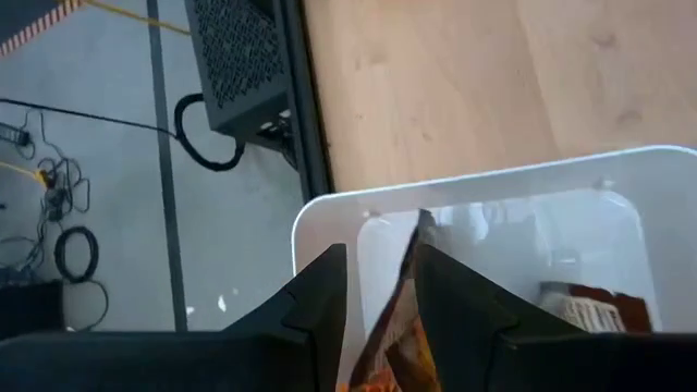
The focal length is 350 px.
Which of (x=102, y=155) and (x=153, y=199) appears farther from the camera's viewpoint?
(x=102, y=155)

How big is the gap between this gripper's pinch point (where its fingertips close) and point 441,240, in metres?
0.143

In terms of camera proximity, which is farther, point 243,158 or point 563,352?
point 243,158

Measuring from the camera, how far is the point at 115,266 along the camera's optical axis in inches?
65.17

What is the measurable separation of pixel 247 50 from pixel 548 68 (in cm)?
60.0

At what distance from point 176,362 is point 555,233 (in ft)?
0.754

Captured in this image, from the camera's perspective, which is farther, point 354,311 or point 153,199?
point 153,199

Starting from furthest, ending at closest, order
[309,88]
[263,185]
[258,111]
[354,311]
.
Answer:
1. [263,185]
2. [258,111]
3. [309,88]
4. [354,311]

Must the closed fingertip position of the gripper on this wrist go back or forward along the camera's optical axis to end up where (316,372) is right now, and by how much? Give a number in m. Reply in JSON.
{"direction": "back", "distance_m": 0.049}

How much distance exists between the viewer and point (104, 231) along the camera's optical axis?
170.9 centimetres

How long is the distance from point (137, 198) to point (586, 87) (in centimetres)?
181.3

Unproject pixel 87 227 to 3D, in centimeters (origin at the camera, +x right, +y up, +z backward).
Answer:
(-133.1, -13.5, -176.6)

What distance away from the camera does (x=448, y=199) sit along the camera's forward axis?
22.5 cm

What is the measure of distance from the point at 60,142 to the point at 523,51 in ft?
7.909

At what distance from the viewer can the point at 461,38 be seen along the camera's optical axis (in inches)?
9.80

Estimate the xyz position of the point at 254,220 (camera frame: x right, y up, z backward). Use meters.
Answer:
(-0.370, -0.078, -1.350)

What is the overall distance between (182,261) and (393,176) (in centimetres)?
145.9

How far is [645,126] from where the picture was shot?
0.203 metres

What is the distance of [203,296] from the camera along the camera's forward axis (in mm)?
1426

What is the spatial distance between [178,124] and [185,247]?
58.3 cm

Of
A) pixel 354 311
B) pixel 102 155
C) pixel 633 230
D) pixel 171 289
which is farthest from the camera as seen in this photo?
pixel 102 155

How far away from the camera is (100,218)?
5.670ft

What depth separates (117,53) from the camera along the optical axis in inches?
69.91

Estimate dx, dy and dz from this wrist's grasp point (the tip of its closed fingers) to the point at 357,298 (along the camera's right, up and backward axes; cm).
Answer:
(-0.5, -5.2, -14.6)

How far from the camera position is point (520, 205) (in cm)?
22.5

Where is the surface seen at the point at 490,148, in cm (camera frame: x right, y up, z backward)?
(9.3, 3.5, -23.6)

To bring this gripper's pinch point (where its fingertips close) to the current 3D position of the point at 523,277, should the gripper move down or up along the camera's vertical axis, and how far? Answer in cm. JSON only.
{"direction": "down", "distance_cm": 2.9}
